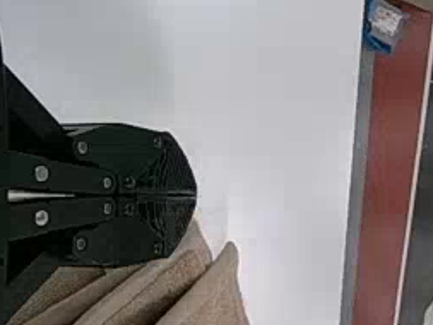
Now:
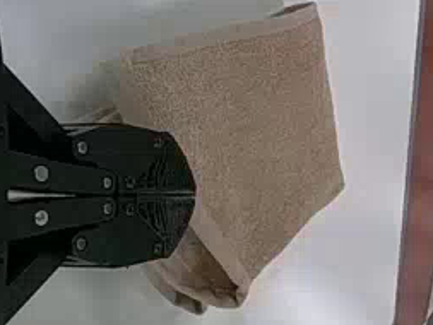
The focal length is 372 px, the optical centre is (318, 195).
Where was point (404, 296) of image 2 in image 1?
out of view
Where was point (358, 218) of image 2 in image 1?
out of view
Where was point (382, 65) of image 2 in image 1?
[313, 270]
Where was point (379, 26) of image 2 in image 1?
[310, 239]
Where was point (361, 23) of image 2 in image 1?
[295, 239]
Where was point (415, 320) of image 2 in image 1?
out of view
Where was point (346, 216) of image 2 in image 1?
out of view
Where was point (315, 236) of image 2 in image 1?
out of view
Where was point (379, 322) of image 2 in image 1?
out of view
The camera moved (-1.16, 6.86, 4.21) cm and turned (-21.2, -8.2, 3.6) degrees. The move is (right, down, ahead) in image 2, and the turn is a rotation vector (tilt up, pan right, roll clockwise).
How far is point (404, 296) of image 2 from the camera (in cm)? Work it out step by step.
Match in image 1: out of view, so can't triangulate
Depth ≈ 396.4 cm
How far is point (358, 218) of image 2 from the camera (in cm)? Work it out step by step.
Match in image 1: out of view, so can't triangulate
Depth ≈ 55.0 cm
